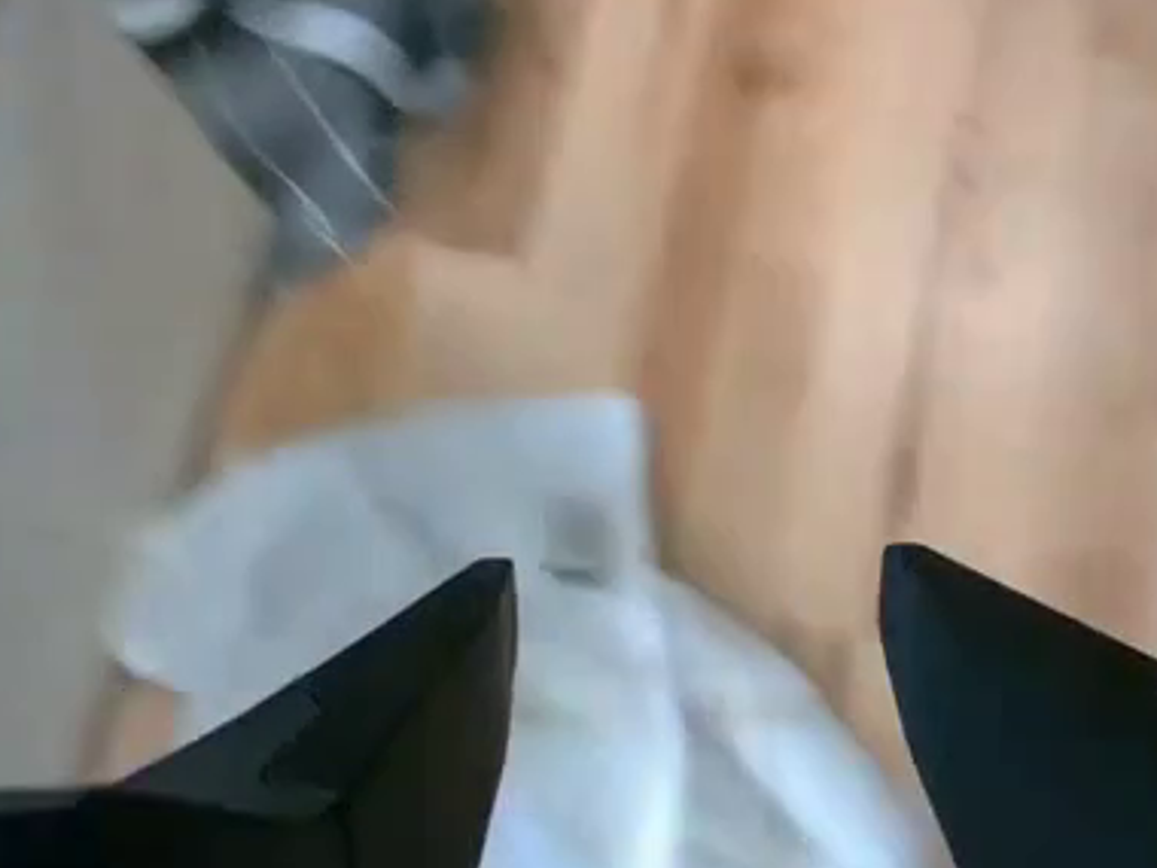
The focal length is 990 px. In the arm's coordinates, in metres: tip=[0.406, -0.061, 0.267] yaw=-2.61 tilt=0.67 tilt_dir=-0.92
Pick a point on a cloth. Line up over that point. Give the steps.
Cloth: at (704, 826)
Where the gripper would land: (720, 695)
Offset right in the picture ~ -0.007 m
Offset up in the picture ~ -0.042 m
Picture right, in the arm's axes = (cos(yaw), sin(yaw)) = (cos(-2.61), sin(-2.61)) = (-0.862, -0.507)
Picture up, in the arm's axes = (-sin(yaw), cos(yaw)) = (0.507, -0.862)
Move = offset right * picture right + offset up * picture up = -0.007 * (-0.862, -0.507) + (-0.042) * (0.507, -0.862) = (-0.015, 0.040) m
Goal = tip + move = (0.406, -0.061) + (-0.015, 0.040) = (0.391, -0.021) m
Length of the move = sqrt((-0.015)**2 + 0.040**2) = 0.043 m
Lined up before moving (within 0.02 m)? 0.043 >= 0.02, so no
